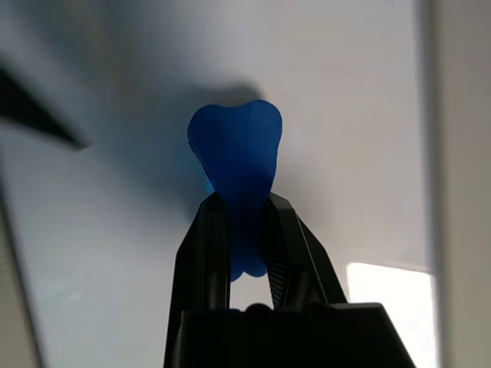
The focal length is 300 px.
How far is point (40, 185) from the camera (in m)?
0.15
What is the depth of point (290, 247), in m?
0.10
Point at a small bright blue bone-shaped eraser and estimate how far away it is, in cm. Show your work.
Pixel: (234, 141)
Endpoints: (232, 107), (250, 275)
Apparent span = sqrt((250 - 232)^2 + (275 - 107)^2) = 169 px
Actual span: about 7.5 cm
Distance = focal length * actual span / apparent span = 300 * 7.5 / 169 = 13.3 cm
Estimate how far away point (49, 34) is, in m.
0.14
